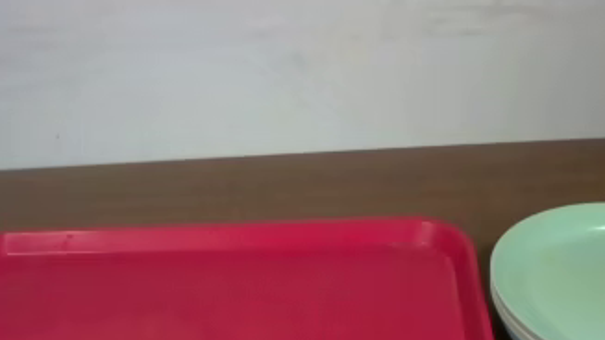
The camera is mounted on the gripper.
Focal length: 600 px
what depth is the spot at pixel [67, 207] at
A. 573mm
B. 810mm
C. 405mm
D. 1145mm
A
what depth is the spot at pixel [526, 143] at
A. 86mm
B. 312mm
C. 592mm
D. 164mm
C
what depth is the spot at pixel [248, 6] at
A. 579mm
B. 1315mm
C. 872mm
A
